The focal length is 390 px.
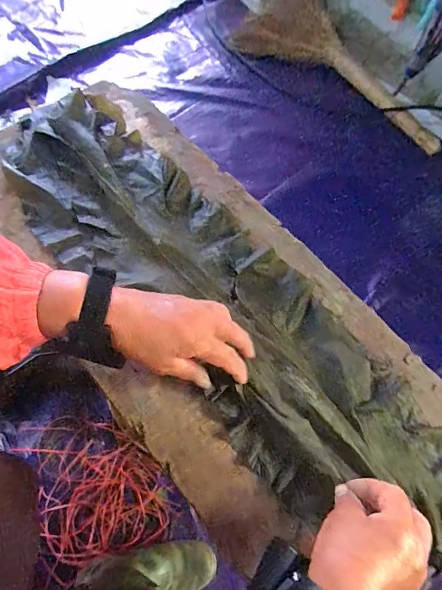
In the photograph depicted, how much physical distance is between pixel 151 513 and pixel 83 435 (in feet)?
0.643

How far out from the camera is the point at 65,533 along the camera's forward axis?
62.0cm

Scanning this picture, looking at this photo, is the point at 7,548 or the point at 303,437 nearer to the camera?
the point at 303,437

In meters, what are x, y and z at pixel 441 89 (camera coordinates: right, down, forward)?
(0.600, -0.551, 1.238)

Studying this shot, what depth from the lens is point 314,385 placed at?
0.419 metres

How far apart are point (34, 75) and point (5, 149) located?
0.824 m

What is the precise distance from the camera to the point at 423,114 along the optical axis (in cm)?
118.3

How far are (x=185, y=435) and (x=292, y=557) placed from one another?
0.466ft

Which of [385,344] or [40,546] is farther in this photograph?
[40,546]

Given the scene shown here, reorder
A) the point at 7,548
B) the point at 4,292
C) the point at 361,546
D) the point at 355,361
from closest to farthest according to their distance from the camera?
the point at 361,546 → the point at 4,292 → the point at 355,361 → the point at 7,548

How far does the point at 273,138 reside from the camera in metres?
1.160

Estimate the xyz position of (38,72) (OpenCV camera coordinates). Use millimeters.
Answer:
(-514, -609, 1151)

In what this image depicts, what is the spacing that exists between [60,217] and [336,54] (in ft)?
3.557

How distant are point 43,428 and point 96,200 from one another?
1.552 feet

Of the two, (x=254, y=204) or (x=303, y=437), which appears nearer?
(x=303, y=437)

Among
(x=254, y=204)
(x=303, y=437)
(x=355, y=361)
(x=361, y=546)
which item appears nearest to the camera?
(x=361, y=546)

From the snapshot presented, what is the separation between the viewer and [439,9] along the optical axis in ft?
3.568

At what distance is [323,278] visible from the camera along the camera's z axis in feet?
1.590

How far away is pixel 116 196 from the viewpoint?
1.602 ft

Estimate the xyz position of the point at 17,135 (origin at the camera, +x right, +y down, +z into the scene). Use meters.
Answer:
(-0.263, -0.200, 0.516)

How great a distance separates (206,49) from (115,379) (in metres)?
1.194

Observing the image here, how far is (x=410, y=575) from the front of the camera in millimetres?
266

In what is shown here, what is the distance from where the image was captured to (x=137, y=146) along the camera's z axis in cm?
53.2
